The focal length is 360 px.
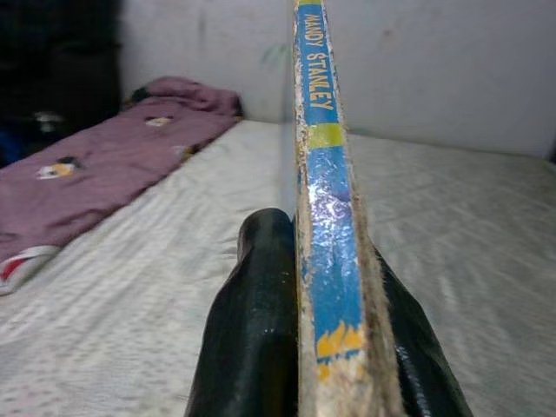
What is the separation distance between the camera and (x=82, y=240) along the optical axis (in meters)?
0.699

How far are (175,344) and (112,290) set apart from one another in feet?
0.538

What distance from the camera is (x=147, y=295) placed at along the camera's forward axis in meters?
0.580

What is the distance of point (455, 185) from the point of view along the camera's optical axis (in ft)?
3.486

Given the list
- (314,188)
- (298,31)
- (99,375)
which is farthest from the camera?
(99,375)

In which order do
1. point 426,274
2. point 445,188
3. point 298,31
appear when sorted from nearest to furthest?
point 298,31
point 426,274
point 445,188

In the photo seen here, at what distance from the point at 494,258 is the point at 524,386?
12.59 inches

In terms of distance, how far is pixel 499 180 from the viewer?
112.2cm

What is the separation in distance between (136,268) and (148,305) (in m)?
0.101

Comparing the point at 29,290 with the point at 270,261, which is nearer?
the point at 270,261

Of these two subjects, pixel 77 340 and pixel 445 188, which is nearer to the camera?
pixel 77 340

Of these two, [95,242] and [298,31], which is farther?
[95,242]

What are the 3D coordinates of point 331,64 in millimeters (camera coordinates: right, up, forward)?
(14, 39, 96)

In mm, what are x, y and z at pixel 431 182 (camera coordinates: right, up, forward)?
(460, 81, 1069)

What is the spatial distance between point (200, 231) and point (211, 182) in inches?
9.34

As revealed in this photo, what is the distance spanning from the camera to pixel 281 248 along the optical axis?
7.4 cm

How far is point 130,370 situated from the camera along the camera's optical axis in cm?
46.2

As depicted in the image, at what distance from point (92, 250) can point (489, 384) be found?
0.692 meters

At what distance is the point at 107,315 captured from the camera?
538 millimetres

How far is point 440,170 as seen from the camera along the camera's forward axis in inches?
45.42

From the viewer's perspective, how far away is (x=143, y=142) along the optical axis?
3.614 ft

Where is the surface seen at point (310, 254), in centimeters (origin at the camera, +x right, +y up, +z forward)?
(0.5, -0.8, 6.2)

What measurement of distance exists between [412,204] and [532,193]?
42.9 centimetres
